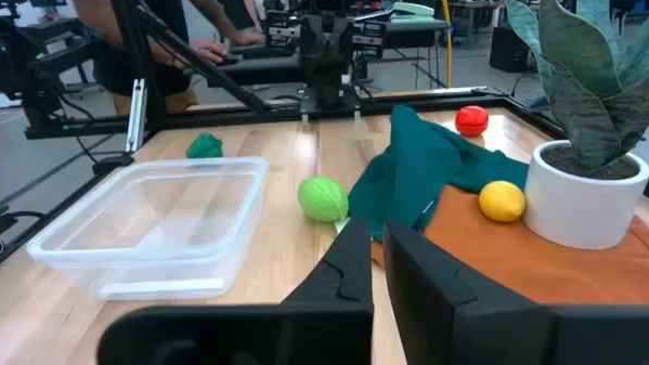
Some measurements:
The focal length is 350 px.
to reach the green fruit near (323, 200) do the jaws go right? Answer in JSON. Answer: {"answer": false}
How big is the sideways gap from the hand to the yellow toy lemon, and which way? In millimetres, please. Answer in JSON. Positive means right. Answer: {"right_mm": 162}
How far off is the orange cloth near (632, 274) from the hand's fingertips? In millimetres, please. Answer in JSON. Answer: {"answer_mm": 315}
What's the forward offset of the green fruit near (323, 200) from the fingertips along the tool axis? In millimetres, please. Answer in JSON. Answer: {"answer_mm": 248}
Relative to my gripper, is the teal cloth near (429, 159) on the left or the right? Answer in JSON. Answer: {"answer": "right"}
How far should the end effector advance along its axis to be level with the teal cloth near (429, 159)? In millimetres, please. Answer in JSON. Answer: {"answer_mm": 338}
